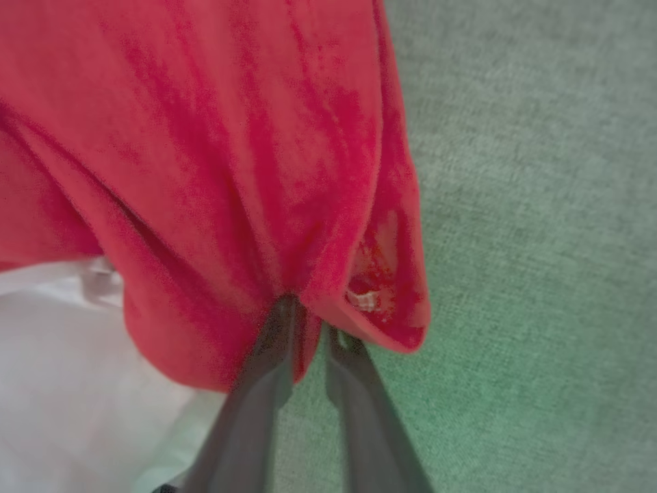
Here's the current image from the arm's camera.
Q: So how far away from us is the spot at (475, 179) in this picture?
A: 81 mm
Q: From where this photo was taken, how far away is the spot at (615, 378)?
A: 89 mm
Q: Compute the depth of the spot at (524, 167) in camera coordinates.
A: 80 mm
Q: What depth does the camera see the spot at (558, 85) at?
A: 77 mm
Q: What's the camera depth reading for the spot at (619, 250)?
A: 83 mm
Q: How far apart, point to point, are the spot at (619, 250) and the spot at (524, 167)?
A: 31 mm
